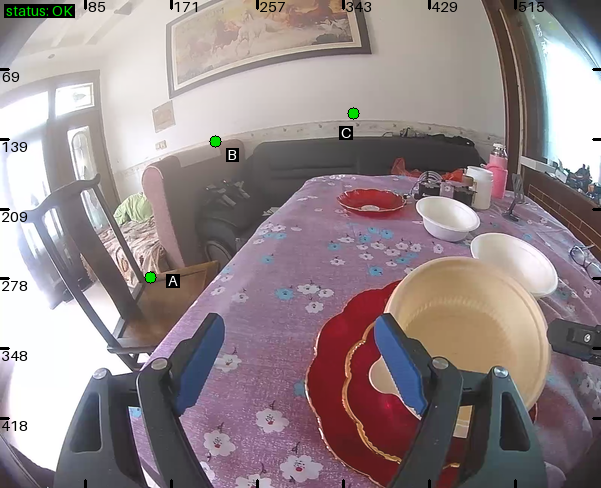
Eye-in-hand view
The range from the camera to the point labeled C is 1.56 m.
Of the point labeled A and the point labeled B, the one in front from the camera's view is the point labeled A.
